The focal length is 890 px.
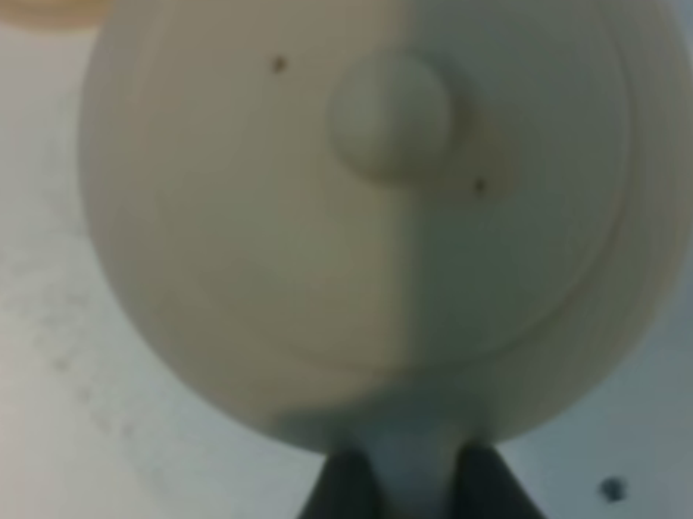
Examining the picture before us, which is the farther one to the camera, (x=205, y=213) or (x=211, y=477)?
(x=211, y=477)

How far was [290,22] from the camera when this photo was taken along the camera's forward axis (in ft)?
0.48

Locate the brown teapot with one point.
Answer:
(387, 277)

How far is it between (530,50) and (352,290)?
1.98 inches

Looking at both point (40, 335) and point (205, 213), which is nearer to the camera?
point (205, 213)

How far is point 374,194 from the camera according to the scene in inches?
5.82

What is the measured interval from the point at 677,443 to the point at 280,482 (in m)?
0.12

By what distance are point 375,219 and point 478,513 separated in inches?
2.43

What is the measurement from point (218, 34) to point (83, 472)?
5.40 inches

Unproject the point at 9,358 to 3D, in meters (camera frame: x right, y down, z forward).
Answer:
(-0.086, 0.025, 0.234)

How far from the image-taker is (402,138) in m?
0.15

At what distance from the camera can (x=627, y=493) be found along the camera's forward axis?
0.851ft

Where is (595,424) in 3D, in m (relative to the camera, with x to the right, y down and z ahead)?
(0.072, 0.048, 0.257)

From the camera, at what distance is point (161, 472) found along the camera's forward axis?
0.24 meters

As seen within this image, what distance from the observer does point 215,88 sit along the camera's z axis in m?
0.15

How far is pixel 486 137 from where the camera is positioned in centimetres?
15.0

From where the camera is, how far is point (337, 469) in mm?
109
